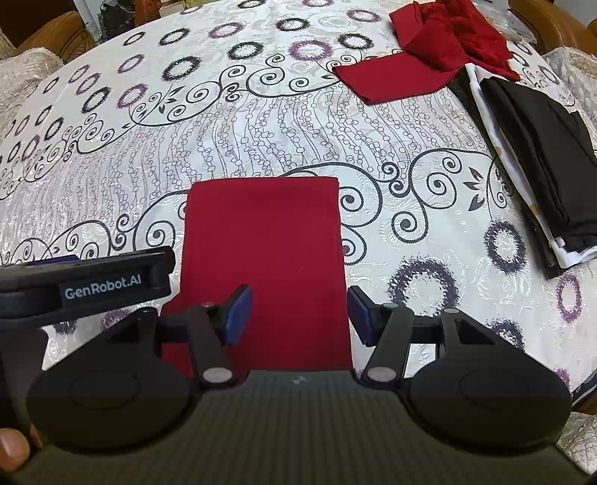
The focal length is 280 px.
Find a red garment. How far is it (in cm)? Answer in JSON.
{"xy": [268, 234], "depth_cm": 21.5}
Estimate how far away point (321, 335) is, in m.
0.19
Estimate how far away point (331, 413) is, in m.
0.04
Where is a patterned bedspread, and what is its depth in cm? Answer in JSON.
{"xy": [224, 88], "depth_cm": 32.7}
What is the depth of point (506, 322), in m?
0.20
